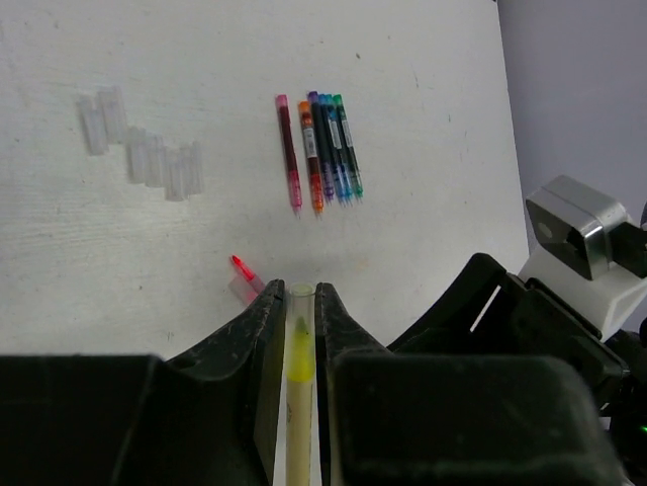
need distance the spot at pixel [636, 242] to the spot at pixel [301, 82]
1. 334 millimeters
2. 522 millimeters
1

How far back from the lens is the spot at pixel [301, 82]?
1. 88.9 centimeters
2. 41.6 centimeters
2

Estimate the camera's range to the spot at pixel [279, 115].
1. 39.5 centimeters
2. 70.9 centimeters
1

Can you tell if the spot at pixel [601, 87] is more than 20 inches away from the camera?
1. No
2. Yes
2

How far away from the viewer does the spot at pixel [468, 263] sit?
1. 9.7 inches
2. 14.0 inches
1

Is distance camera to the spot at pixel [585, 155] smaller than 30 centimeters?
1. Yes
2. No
2

